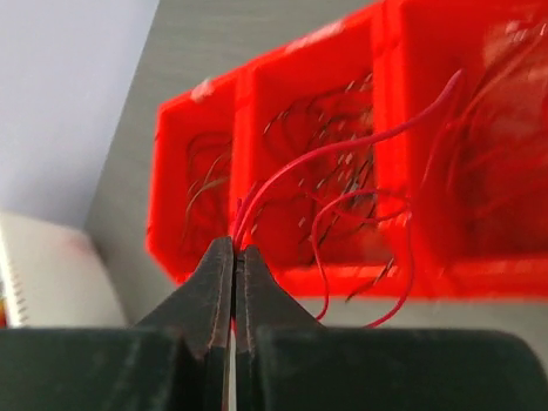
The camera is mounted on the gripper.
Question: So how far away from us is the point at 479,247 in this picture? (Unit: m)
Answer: It's about 0.293 m away.

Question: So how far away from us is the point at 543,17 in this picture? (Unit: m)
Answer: It's about 0.283 m away.

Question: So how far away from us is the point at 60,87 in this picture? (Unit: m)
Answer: It's about 0.633 m away.

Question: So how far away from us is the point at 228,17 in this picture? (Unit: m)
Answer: It's about 0.520 m away.

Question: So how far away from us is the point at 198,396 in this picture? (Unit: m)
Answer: It's about 0.050 m away.

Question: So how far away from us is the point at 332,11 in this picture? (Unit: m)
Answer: It's about 0.414 m away.

